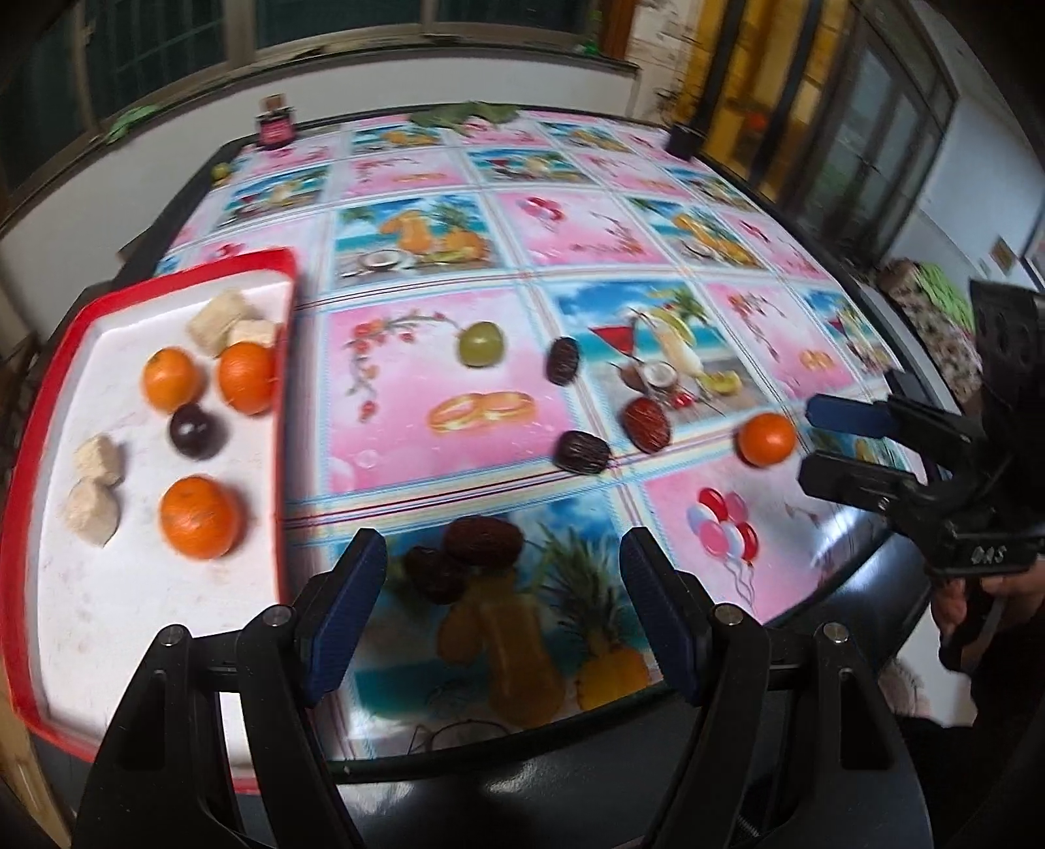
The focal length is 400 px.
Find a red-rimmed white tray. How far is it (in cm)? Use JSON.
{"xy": [198, 275], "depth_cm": 21.1}
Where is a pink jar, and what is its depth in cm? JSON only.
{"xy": [276, 128], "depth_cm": 40.5}
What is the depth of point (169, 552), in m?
0.14
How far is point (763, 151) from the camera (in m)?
1.03
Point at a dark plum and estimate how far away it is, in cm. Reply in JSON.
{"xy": [198, 432], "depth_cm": 15.3}
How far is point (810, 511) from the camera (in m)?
0.18
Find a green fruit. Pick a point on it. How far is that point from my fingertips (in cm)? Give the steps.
Where the fingertips would meet: pixel (501, 532), depth ≈ 13.1 cm
Green fruit: pixel (482, 345), depth ≈ 20.7 cm
Ahead = object depth - fingertip depth = 20.7 - 13.1 = 7.6 cm
Right of the fingertips ≈ -1.0 cm
Down from the fingertips ≈ -7.8 cm
Distance = sqrt(ahead^2 + right^2 + down^2) = sqrt(7.6^2 + (-1.0)^2 + (-7.8)^2) = 10.9 cm
